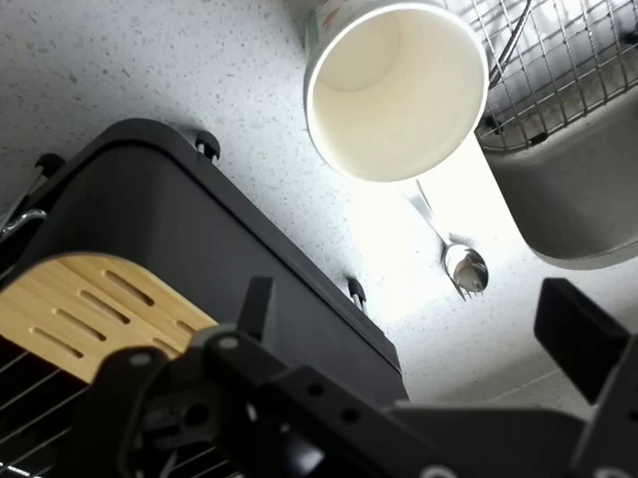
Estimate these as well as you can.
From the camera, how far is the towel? I can't spot any towel.
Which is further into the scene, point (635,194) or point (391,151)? Point (635,194)
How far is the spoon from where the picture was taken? 43.8 cm
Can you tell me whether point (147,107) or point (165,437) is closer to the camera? Point (165,437)
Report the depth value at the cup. 31.7 cm
